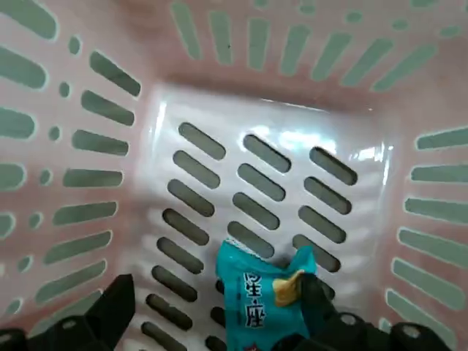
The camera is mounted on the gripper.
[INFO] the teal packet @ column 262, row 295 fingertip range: 2.6 centimeters
